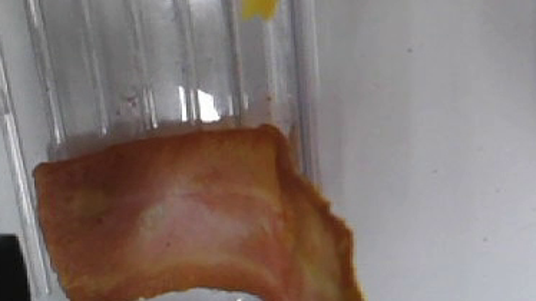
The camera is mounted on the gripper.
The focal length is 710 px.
**Along the gripper's forward direction, how far do the fingertips have left to the bacon? Give it in centimeters.**
~4.9 cm

**Looking at the image, is the bacon situated on the gripper's left or right?**
left

